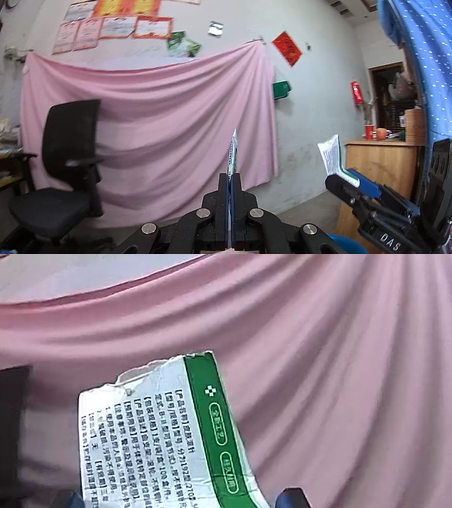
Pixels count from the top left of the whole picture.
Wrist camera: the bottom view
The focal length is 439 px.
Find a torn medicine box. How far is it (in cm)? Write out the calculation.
Location: (180, 480)
Edge pixels: (81, 482), (251, 470)
Size in the image = sqrt((251 - 81)^2 + (482 - 470)^2) = 170 px
Physical size ≈ 5.0 cm
Depth = focal length * physical size / size in the image = 439 * 5.0 / 170 = 12.9 cm
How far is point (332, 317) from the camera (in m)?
1.061
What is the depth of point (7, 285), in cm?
124.9
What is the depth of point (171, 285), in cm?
111.8
